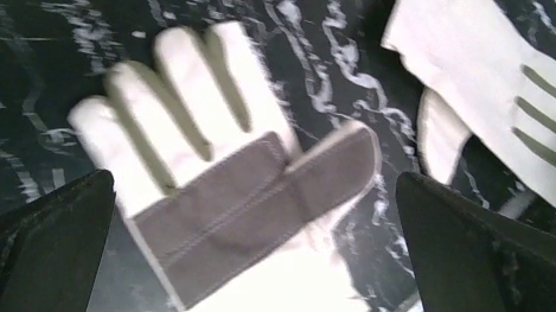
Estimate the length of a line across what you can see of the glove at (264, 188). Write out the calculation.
Real size: about 17.1 cm
Edge pixels: (147, 257), (369, 128)
Apparent size = sqrt((369 - 147)^2 + (257 - 128)^2) = 257 px
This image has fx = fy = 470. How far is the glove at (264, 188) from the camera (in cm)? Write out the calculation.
Depth = focal length * real size / apparent size = 470 * 17.1 / 257 = 31.3 cm
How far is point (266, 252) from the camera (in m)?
0.33
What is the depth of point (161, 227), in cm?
31.0
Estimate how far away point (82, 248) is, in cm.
12.4
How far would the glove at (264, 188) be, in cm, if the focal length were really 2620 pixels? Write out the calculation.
Depth = focal length * real size / apparent size = 2620 * 17.1 / 257 = 174.3 cm
